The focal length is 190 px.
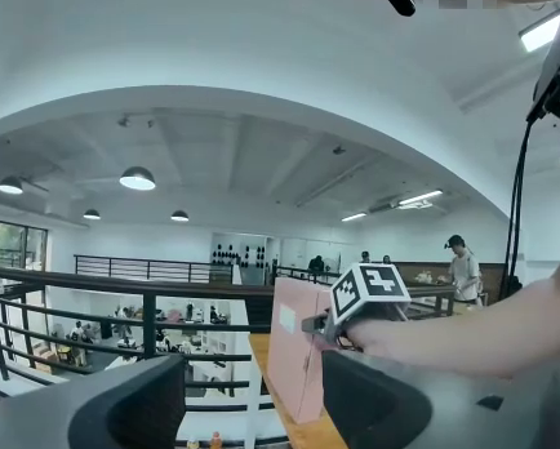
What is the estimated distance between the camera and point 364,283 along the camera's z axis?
246 millimetres

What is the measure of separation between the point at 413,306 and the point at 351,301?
248.5 centimetres

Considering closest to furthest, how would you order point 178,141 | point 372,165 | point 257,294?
point 257,294 → point 178,141 → point 372,165

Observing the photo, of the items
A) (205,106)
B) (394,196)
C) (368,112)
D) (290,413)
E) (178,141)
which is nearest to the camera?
(290,413)

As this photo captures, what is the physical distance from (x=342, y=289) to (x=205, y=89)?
131.7cm

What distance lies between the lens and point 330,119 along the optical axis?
1332 mm

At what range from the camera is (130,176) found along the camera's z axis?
2136mm

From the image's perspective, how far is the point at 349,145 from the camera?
150.05 inches

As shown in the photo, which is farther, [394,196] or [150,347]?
[394,196]

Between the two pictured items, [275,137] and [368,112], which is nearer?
[368,112]

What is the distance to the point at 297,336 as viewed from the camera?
1.262 ft

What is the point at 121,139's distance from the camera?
3110mm

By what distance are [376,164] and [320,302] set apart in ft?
15.239

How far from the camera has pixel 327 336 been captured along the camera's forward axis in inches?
10.41

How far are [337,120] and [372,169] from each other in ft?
11.842

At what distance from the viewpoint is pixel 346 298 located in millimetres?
254

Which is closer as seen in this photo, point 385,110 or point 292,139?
point 385,110

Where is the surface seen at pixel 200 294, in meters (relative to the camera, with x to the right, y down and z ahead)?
(-0.399, 0.351, 0.885)

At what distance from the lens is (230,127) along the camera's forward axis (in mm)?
3436

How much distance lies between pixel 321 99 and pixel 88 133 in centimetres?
416.4

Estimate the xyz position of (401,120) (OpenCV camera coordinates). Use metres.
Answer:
(1.073, -0.932, 1.556)

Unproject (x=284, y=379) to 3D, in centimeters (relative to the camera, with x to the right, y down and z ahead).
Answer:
(2.3, 38.4, 39.4)

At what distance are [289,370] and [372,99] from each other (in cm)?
190.3
